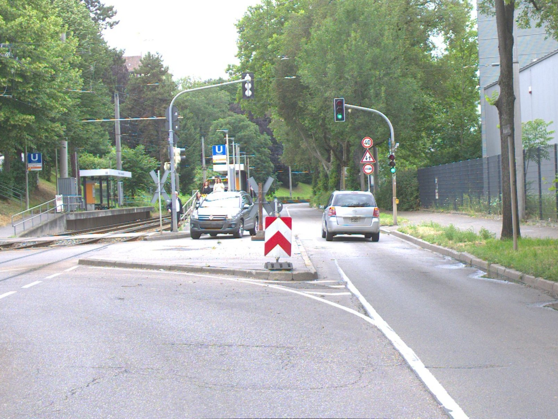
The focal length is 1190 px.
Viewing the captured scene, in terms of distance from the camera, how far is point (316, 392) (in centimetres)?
929

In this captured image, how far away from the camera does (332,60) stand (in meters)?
68.4

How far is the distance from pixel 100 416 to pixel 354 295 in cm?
1047

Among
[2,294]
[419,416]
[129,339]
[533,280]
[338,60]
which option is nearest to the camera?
[419,416]

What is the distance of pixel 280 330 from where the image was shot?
1345 cm

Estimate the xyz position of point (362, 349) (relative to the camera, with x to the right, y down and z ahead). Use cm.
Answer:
(83, 138, 1188)

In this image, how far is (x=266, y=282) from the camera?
20.9 meters

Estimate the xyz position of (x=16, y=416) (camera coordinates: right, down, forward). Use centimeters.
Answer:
(-180, 140, 818)

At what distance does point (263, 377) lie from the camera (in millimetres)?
9908

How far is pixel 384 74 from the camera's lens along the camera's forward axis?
66.1m

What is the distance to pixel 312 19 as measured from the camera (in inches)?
3030

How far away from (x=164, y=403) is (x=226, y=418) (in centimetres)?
83

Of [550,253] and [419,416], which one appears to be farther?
[550,253]

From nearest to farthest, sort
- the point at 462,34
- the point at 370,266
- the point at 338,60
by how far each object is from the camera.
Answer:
the point at 370,266 < the point at 338,60 < the point at 462,34

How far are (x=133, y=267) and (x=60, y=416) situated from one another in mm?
16597

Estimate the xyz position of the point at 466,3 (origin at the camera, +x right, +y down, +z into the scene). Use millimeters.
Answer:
(11675, -12717, 74224)

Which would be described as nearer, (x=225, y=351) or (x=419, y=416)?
(x=419, y=416)

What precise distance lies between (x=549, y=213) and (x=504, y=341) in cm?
2897

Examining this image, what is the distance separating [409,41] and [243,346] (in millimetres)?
58502

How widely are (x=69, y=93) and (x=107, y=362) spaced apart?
166ft

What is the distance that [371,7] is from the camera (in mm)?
67941

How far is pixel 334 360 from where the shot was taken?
36.4 feet
